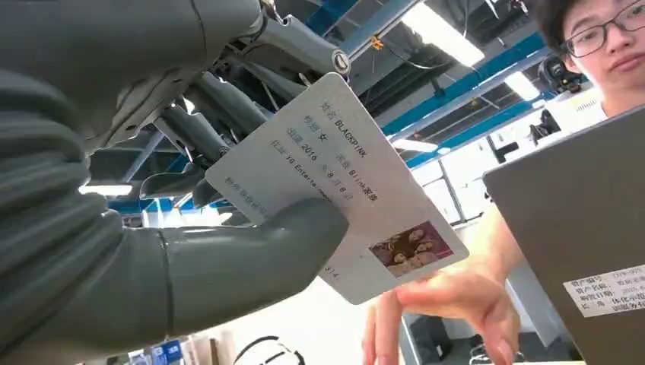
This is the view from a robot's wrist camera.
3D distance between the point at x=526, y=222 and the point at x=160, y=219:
4772 millimeters
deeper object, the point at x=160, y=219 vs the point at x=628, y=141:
the point at x=160, y=219
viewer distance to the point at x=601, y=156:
187 millimeters
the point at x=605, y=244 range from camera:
200 millimeters
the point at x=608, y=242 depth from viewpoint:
199 millimeters
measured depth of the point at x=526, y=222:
218 millimeters
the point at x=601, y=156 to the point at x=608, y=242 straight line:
56 millimeters
